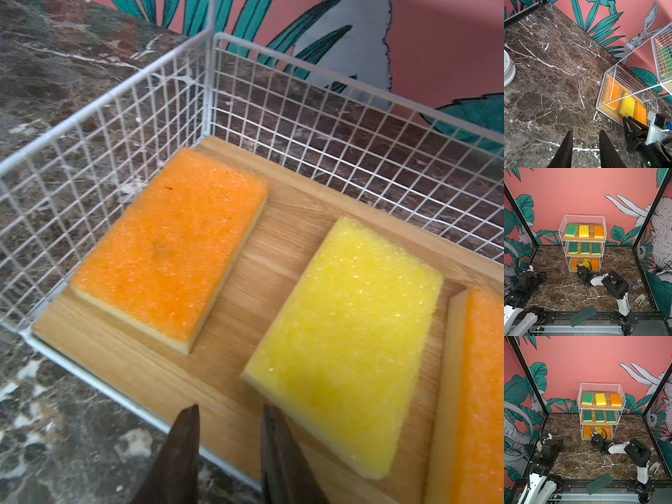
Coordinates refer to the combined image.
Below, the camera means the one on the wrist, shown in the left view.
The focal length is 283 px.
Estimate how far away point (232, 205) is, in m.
0.181
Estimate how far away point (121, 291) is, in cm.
14.1
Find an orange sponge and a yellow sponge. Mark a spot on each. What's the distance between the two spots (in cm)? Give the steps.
Orange sponge: pixel (173, 249), depth ≈ 15.9 cm
Yellow sponge: pixel (347, 340), depth ≈ 14.0 cm
Offset across the image ≈ 10.0 cm
Depth offset = 15.9 − 14.0 = 1.9 cm
Straight-line distance = √(offset across the image² + depth offset²) = √(10.0² + 1.9²) = 10.2 cm
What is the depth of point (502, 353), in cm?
14.7
